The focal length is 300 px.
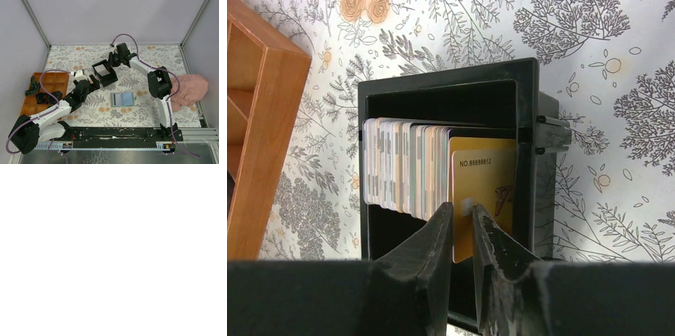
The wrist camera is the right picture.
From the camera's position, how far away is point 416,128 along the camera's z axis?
17.1cm

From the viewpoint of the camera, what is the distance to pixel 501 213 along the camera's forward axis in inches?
6.32

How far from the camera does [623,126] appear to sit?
183mm

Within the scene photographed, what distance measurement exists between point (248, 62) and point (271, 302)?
449 mm

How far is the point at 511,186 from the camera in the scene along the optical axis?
165 millimetres

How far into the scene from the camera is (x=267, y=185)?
16.10 inches

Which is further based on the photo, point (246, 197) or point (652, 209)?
point (246, 197)

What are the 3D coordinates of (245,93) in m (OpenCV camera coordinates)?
(-0.263, -0.094, 0.396)

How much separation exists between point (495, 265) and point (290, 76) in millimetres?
361

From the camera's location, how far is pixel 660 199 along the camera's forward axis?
0.573ft

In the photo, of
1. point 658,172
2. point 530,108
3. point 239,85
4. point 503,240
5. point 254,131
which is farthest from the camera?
point 239,85

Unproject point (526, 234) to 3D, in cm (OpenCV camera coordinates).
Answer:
(3.6, 3.1, 14.2)

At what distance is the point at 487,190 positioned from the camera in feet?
0.512

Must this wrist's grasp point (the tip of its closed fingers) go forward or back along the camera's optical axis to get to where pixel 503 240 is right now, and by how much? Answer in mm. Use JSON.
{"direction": "back", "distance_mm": 55}

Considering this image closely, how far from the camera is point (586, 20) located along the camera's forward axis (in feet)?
0.626

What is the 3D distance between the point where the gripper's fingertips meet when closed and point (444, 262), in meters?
0.054

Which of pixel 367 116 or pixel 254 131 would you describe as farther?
pixel 254 131

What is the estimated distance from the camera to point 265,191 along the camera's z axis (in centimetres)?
41.4

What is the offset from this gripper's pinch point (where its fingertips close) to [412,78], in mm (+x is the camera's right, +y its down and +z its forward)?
(-28, -71, 25)

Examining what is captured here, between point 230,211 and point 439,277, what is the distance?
42.2 centimetres

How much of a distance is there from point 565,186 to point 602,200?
0.082 ft

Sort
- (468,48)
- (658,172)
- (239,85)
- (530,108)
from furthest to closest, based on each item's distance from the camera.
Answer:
1. (239,85)
2. (468,48)
3. (658,172)
4. (530,108)

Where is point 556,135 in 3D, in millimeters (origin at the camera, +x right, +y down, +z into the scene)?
(60, -18, 167)

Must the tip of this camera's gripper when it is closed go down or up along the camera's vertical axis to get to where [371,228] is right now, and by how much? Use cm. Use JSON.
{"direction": "down", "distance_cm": 2.0}

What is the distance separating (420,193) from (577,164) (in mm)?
107

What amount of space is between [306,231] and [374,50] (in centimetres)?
24.2

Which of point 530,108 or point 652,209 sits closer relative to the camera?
point 530,108
